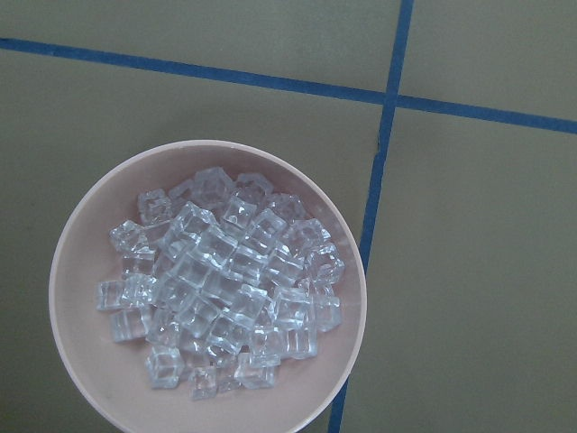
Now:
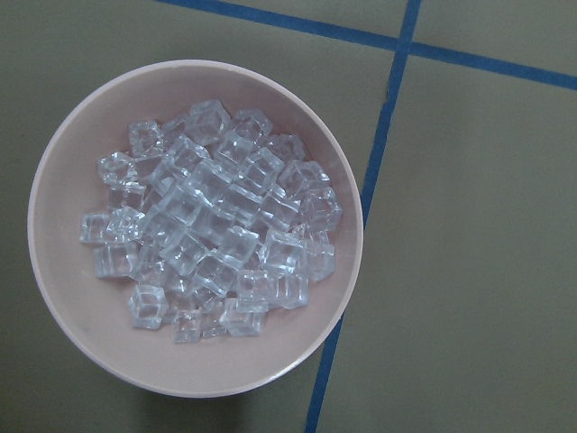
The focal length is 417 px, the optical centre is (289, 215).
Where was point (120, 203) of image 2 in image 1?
[132, 268]
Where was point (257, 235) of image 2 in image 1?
[265, 292]
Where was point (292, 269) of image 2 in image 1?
[301, 322]
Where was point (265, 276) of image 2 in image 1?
[275, 329]
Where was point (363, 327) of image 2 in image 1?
[372, 368]
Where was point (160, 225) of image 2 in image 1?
[172, 288]
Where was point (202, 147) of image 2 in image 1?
[208, 211]
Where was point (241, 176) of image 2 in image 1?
[246, 237]
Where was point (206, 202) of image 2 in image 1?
[214, 265]
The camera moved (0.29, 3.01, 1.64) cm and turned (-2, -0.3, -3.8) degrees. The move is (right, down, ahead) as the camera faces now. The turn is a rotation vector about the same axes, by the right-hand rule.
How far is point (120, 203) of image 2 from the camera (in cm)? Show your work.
Same point in image 1: (132, 268)
Lens distortion: small
Corrected for the turn = (132, 268) rotated by (2, 0.3, 3.8) degrees = (132, 243)
Shift in y = 243 − 203 = 40 px
Pixels from centre = 243 − 215 = 28 px
Depth = (focal length × move down − pixels from centre × move ahead) / shift = (417 × 3.01 − 28 × 1.64) / 40 = (1255.17 − 45.92) / 40 = 1209.25 / 40 = 30.2 cm
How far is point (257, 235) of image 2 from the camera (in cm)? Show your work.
Same point in image 1: (265, 292)
Lens distortion: small
Corrected for the turn = (265, 292) rotated by (2, 0.3, 3.8) degrees = (263, 275)
Shift in y = 275 − 235 = 40 px
Pixels from centre = 275 − 215 = 60 px
Depth = (focal length × move down − pixels from centre × move ahead) / shift = (417 × 3.01 − 60 × 1.64) / 40 = (1255.17 − 98.4) / 40 = 1156.77 / 40 = 28.9 cm
